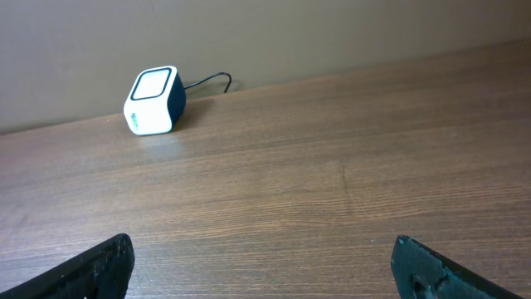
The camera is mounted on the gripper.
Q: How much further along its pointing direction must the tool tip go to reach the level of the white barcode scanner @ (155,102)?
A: 0.393 metres
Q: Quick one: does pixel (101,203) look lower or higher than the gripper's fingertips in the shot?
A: higher
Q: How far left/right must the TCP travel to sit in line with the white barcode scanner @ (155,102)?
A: left 0.193 metres
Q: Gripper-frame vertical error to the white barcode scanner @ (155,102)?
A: down 0.052 metres
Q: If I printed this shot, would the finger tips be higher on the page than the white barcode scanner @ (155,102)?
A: no
